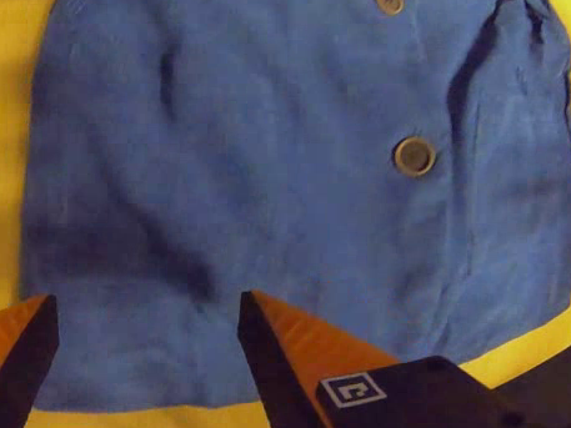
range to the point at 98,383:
19 centimetres
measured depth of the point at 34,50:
17 centimetres
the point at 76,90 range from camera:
18 centimetres
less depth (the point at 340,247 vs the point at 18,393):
the point at 18,393
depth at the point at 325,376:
10 centimetres
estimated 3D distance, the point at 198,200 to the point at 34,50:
14 centimetres
